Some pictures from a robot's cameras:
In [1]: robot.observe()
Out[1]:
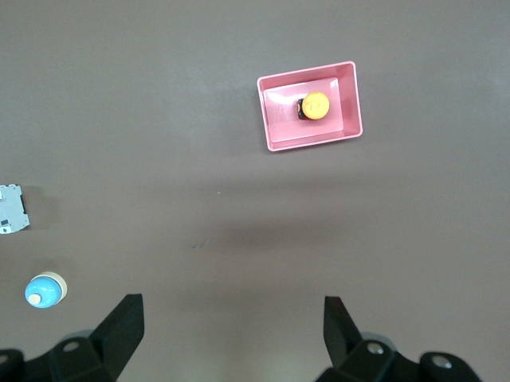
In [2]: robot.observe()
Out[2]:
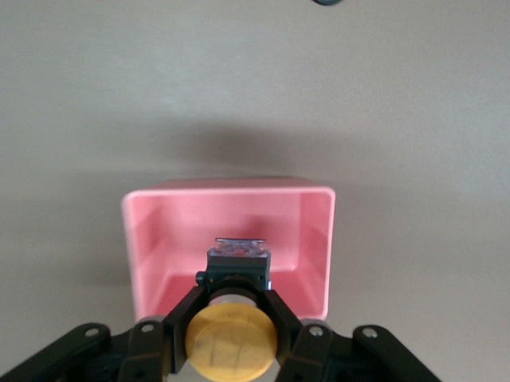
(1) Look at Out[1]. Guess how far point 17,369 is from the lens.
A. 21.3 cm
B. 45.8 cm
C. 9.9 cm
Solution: C
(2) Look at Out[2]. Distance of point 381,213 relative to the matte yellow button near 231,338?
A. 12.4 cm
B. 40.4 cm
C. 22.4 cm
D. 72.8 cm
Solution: C
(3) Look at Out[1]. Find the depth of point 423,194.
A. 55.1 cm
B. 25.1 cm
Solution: A
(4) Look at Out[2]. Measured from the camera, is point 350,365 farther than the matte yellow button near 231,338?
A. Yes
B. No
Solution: B
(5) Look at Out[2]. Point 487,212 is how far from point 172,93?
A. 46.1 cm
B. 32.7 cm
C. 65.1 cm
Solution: B
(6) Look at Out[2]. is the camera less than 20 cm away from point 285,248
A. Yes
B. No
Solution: B
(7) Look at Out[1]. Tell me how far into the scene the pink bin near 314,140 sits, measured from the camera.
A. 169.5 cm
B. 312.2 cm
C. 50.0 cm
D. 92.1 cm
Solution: C
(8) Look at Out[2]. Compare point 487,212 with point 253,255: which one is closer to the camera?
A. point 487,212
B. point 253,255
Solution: B
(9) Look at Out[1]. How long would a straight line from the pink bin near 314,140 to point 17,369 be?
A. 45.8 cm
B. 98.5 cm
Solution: A
